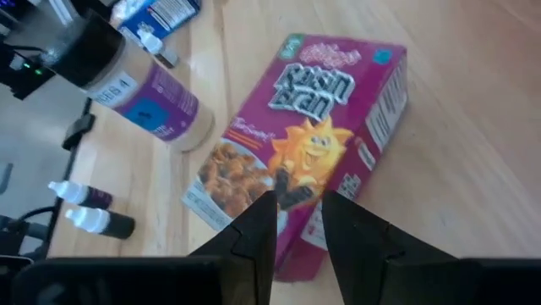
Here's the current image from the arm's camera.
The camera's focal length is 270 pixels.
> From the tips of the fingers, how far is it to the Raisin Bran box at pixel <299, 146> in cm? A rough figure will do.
3
